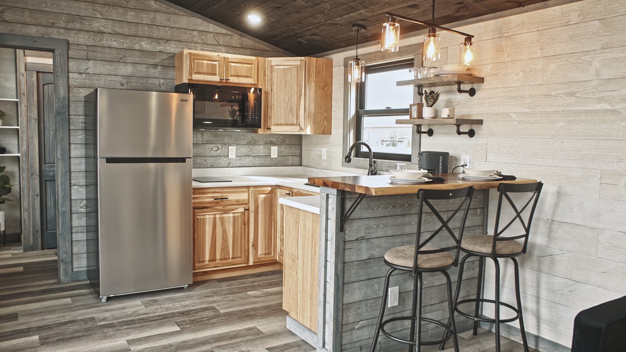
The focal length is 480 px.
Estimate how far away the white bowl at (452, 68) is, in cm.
306.8
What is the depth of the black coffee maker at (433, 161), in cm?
333.6
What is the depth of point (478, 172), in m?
2.770
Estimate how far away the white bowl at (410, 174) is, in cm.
254.9
